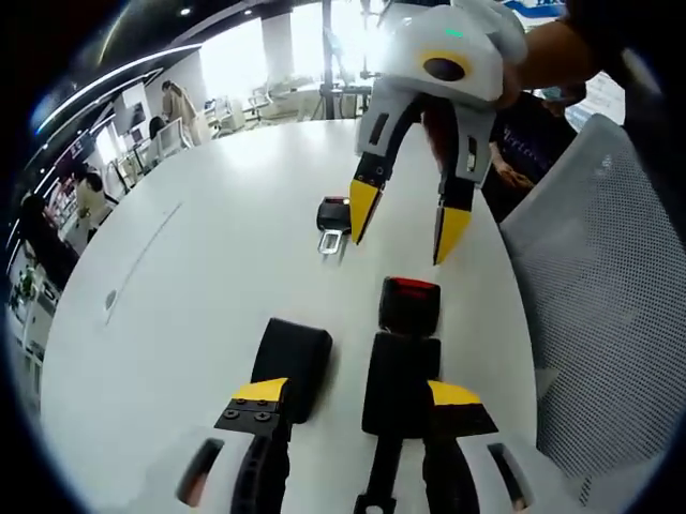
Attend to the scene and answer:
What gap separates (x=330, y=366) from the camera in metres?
0.17

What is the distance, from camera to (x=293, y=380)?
135mm

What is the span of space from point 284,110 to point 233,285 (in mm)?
3137

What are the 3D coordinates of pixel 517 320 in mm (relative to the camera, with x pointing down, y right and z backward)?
(47, 163, -179)

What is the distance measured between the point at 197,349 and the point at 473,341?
0.830ft

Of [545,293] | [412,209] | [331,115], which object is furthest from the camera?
[331,115]

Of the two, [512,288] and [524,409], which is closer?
[524,409]

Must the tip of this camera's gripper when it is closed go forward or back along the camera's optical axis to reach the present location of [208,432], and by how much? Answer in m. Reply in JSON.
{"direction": "back", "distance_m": 0.065}

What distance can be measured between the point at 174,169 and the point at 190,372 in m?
0.62

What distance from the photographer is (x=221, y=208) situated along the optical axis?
300mm

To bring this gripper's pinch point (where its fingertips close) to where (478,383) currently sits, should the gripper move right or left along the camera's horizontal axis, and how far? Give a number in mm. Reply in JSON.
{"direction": "right", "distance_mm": 99}

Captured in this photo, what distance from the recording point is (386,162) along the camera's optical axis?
0.14 meters

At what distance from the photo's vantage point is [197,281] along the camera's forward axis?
0.22 meters

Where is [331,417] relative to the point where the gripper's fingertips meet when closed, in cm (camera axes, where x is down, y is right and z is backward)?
(4.7, -1.9, -2.6)

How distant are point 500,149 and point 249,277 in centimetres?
89.9

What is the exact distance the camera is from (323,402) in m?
0.15

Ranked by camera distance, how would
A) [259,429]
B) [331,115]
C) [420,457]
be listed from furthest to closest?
[331,115] → [420,457] → [259,429]

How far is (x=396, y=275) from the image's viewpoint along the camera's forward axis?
0.22m

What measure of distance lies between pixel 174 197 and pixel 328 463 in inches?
20.44

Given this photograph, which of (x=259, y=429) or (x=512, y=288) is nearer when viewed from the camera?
(x=259, y=429)

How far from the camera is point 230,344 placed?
0.576 feet

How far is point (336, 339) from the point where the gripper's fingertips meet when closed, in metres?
0.07

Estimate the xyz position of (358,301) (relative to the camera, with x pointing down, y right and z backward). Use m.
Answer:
(0.025, 0.005, -0.200)

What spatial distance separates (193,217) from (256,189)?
0.12 m

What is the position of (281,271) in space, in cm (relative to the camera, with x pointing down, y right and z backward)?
(-0.2, -7.3, -22.2)

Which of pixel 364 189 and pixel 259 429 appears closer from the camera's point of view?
pixel 259 429

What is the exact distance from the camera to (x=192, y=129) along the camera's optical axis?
181.0cm
